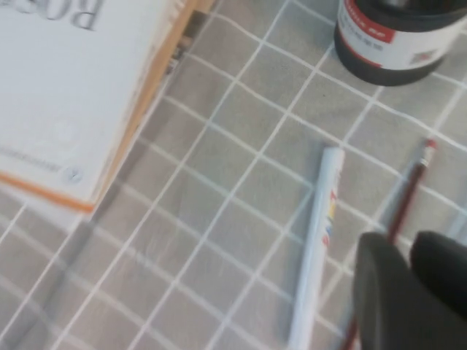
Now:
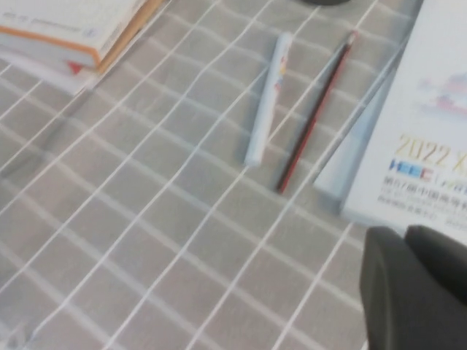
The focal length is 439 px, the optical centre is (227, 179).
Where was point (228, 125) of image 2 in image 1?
[265, 289]
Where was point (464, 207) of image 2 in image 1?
out of view
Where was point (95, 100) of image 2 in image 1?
[98, 239]
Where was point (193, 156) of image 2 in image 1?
[223, 330]
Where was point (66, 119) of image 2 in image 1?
[65, 268]
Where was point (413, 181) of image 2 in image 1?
out of view
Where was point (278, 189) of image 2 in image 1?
out of view
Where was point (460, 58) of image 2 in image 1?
out of view
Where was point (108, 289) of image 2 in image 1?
out of view
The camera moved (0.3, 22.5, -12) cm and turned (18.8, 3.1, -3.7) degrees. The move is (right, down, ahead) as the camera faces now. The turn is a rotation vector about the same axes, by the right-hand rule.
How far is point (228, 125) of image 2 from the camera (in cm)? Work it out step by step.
Match in image 1: (265, 289)
Lens distortion: small
Without the rotation = (265, 289) rotated by (-18.8, -3.1, 3.7) degrees = (232, 464)
Disparity in y = 464 - 125 = 339 px
Pixels from centre = 464 - 179 = 285 px
Depth = (focal length · move down - pixels from centre · move ahead) / disparity = (439 · 22.5 - 285 · (-12)) / 339 = (9877.5 - (-3420)) / 339 = 13297.5 / 339 = 39.2 cm
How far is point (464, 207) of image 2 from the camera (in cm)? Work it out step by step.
Match in image 1: out of view, so can't triangulate
Depth ≈ 31.5 cm
